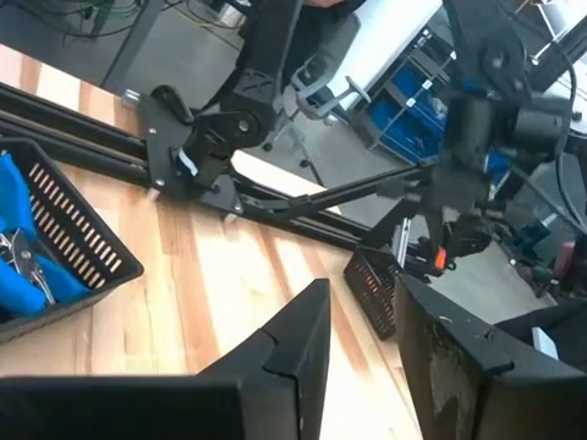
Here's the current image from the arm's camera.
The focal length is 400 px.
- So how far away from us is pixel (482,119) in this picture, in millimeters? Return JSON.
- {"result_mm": 416}
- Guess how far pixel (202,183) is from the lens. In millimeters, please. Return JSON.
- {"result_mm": 506}
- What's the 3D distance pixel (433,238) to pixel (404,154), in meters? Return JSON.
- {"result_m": 4.562}
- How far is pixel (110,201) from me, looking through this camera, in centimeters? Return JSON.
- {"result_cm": 43.5}
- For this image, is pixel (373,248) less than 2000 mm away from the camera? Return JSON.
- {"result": true}
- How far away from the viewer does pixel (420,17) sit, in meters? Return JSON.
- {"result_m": 3.947}
